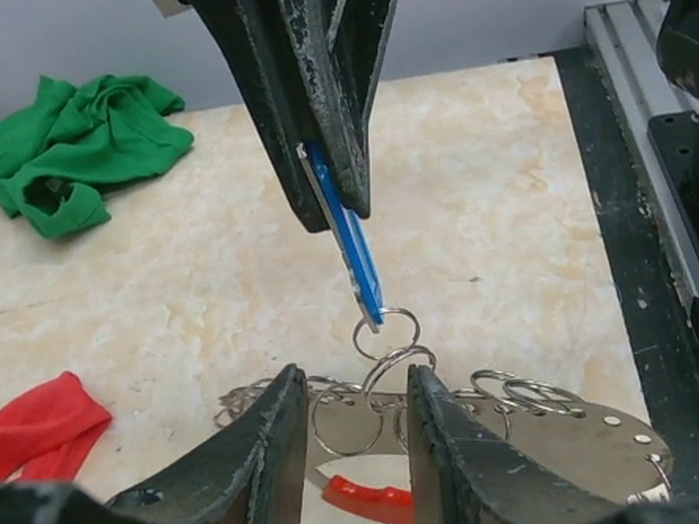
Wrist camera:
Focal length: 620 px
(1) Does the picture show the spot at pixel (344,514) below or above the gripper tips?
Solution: Below.
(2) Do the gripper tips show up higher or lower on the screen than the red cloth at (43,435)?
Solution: Higher.
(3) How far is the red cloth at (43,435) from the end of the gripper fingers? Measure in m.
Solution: Roughly 0.292 m.
